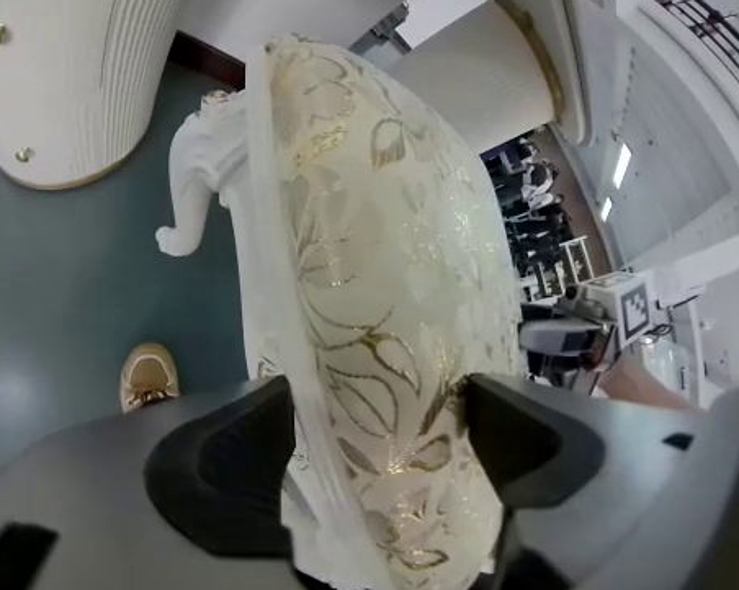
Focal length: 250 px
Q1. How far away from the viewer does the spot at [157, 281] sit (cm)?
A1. 42.5 centimeters

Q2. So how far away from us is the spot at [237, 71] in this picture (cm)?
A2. 51.4 centimeters

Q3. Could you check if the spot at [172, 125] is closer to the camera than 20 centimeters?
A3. no

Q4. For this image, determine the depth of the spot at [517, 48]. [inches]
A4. 9.5 inches

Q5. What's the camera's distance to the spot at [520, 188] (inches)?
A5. 152.6 inches

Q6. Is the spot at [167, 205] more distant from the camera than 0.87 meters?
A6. no

